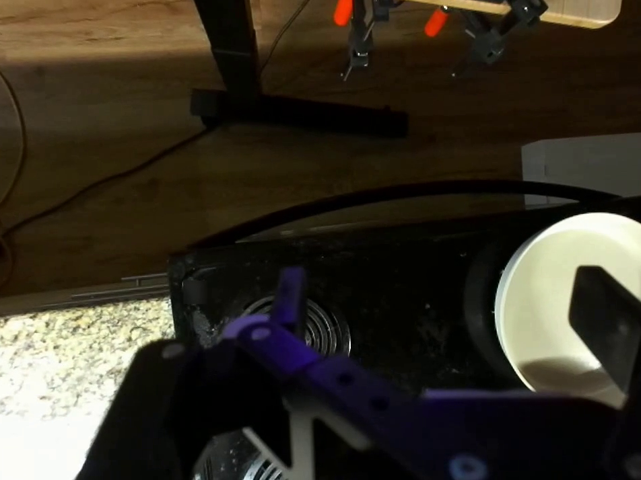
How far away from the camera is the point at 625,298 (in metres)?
0.131

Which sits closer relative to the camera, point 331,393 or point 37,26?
point 331,393

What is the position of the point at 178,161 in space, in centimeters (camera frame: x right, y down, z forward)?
(-35.9, -19.9, 127.5)

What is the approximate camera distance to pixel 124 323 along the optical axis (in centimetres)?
66.9

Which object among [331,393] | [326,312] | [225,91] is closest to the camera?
[331,393]

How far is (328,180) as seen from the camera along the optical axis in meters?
1.284

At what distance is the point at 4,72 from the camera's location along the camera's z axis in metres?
1.268

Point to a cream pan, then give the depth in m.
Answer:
(543,286), 0.661 m

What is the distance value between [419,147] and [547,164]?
32.2 cm

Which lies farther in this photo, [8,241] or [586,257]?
[8,241]

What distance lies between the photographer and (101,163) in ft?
4.174

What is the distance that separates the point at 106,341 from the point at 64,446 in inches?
5.88

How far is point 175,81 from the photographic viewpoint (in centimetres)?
128.0

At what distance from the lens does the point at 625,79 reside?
1328 mm

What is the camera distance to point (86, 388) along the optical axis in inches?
26.33

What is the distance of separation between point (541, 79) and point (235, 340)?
142.3cm

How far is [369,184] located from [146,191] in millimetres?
566

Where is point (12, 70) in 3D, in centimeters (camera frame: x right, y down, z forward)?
(-75.7, -41.8, 126.9)
